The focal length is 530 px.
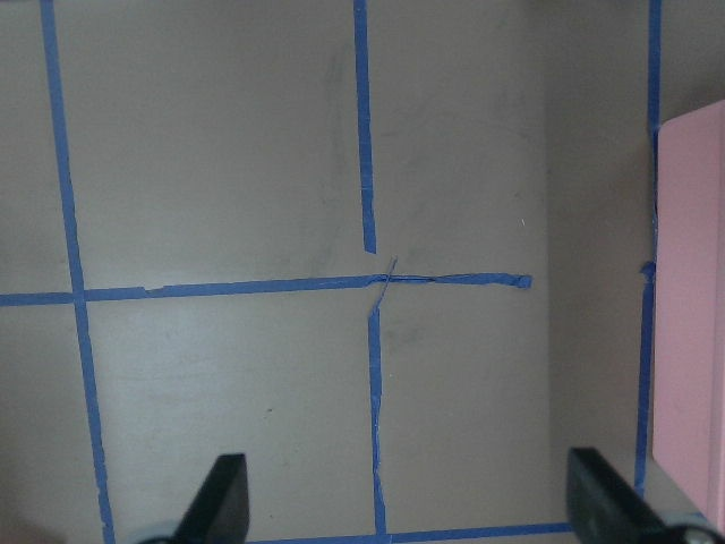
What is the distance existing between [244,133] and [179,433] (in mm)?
262

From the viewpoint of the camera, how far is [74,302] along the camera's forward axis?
0.44 meters

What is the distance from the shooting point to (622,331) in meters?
0.45

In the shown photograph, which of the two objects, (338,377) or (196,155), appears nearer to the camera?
(196,155)

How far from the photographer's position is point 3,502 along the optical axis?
0.46 m

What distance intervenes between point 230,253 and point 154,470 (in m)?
0.21

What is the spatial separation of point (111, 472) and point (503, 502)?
1.147 ft

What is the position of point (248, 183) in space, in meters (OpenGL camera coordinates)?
(-0.093, 0.074, -0.425)

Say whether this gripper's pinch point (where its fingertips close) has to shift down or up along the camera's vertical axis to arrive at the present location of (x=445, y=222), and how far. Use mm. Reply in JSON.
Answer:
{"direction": "up", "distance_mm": 100}

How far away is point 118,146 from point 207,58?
0.328ft

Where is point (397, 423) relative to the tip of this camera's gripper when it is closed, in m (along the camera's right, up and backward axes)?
(0.017, -0.073, -0.301)

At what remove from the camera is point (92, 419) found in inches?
17.81

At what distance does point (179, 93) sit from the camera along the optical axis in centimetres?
41.3

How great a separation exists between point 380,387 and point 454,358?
0.07 meters

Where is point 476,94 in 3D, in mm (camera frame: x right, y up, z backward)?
(89, 143, -420)

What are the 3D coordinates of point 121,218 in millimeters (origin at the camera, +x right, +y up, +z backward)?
(-197, 45, -427)

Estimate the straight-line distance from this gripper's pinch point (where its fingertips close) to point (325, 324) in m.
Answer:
0.29

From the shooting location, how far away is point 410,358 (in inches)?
17.80

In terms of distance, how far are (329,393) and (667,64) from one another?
0.39 meters

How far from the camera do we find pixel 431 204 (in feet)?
1.42

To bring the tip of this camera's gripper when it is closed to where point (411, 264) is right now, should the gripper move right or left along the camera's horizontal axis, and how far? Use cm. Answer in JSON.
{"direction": "right", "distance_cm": 2.7}

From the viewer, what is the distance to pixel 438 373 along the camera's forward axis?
1.493ft

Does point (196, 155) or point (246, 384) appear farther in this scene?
point (246, 384)

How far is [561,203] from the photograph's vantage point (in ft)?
1.43

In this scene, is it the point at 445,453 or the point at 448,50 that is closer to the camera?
the point at 448,50
